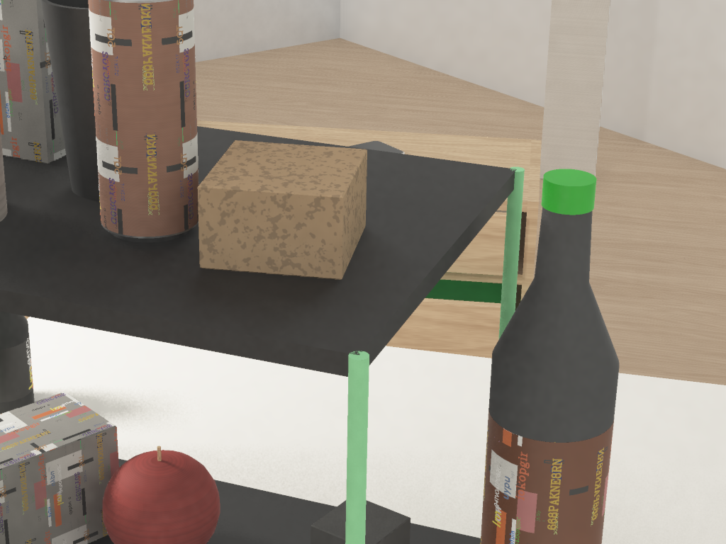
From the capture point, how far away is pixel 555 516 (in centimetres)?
85.8

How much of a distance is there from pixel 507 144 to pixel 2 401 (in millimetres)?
1096

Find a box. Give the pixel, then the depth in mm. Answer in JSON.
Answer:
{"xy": [283, 209], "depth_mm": 708}

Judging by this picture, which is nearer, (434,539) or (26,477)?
(26,477)

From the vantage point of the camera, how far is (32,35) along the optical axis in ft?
2.764

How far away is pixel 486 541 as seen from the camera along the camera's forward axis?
89.5cm

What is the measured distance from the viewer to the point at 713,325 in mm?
2782

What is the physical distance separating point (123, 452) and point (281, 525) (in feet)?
0.571

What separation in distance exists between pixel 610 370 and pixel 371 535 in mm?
191

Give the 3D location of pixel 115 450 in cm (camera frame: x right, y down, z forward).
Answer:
(-16.7, 12.0, 96.4)

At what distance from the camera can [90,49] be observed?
773mm

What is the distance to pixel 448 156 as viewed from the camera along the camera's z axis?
2028 mm

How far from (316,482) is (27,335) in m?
0.268

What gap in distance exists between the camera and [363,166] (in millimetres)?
759

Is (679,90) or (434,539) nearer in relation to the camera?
(434,539)

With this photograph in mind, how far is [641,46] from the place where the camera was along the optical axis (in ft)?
12.400

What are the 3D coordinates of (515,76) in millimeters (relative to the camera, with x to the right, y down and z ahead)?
(445, -574, 4191)

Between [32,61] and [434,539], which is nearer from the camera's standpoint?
[32,61]
